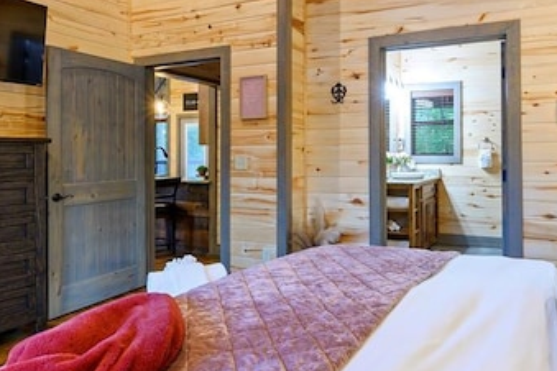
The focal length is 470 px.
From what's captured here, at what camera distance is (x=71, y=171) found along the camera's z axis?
3.80 metres

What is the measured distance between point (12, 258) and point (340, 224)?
2264mm

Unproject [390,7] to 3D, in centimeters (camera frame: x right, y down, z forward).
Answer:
(87, -139, 344)

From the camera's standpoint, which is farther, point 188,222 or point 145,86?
point 188,222

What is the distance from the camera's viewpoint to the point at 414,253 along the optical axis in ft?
7.33

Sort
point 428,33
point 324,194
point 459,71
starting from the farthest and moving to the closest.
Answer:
point 459,71 → point 324,194 → point 428,33

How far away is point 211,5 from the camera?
4.02 m

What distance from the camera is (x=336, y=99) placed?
12.2 ft

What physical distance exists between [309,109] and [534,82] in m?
1.75

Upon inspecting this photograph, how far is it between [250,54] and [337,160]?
1.13 metres

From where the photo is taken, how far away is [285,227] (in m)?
3.74

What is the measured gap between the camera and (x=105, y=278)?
4129mm

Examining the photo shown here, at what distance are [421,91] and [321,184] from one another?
291 centimetres

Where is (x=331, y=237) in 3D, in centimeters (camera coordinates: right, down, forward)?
(44, 40, 375)

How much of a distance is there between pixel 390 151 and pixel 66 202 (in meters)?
3.92

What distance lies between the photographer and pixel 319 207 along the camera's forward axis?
3.89 metres

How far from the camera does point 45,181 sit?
3.49 metres

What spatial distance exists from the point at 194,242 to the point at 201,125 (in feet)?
5.53

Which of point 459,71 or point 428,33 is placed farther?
point 459,71

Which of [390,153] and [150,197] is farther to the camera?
[390,153]

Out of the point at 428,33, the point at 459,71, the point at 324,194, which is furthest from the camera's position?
the point at 459,71

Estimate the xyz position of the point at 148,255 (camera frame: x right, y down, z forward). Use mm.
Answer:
(-1138, 610, 4475)

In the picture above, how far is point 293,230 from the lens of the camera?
3.77 metres
